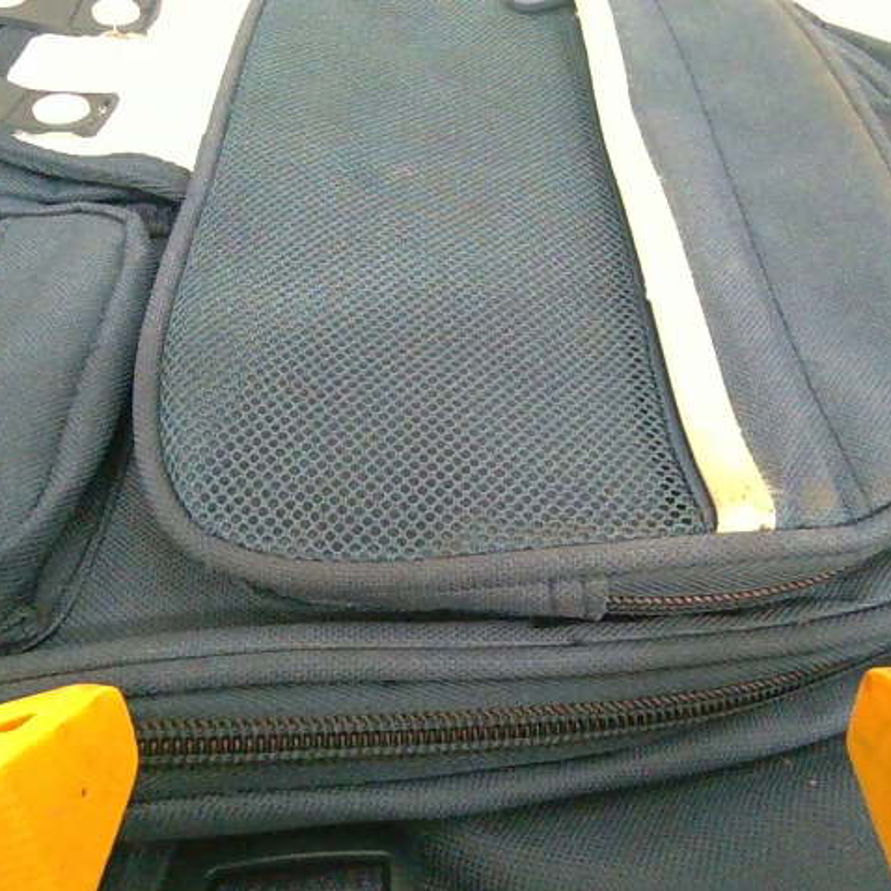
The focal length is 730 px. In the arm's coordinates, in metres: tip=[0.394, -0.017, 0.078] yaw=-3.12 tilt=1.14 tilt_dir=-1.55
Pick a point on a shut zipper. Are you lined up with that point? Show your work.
Shut zipper: pixel (485, 716)
Spot straight below the gripper: (484, 771)
Error right in the image ≈ 0.000 m
Error up in the image ≈ 0.007 m
Image right, in the arm's axes = (cos(yaw), sin(yaw)) = (cos(-3.12), sin(-3.12)) = (-1.000, -0.022)
Image up, in the arm's axes = (-sin(yaw), cos(yaw)) = (0.022, -1.000)
Move = error right * image right + error up * image up = 0.000 * (-1.000, -0.022) + 0.007 * (0.022, -1.000) = (0.000, -0.007) m
New position = tip + move = (0.394, -0.017) + (0.000, -0.007) = (0.394, -0.024) m
Distance to move = sqrt(0.000^2 + (-0.007)^2) = 0.007 m
Lined up (within 0.02 m)? 0.007 < 0.02, so yes
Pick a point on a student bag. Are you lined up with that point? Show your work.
Student bag: pixel (450, 336)
Spot straight below the gripper: (484, 771)
Error right in the image ≈ -0.006 m
Error up in the image ≈ 0.071 m
Image right, in the arm's axes = (cos(yaw), sin(yaw)) = (cos(-3.12), sin(-3.12)) = (-1.000, -0.022)
Image up, in the arm's axes = (-sin(yaw), cos(yaw)) = (0.022, -1.000)
Move = error right * image right + error up * image up = -0.006 * (-1.000, -0.022) + 0.071 * (0.022, -1.000) = (0.008, -0.071) m
New position = tip + move = (0.394, -0.017) + (0.008, -0.071) = (0.402, -0.088) m
Distance to move = sqrt(0.008^2 + (-0.071)^2) = 0.071 m
Lined up (within 0.02 m)? 0.071 >= 0.02, so no
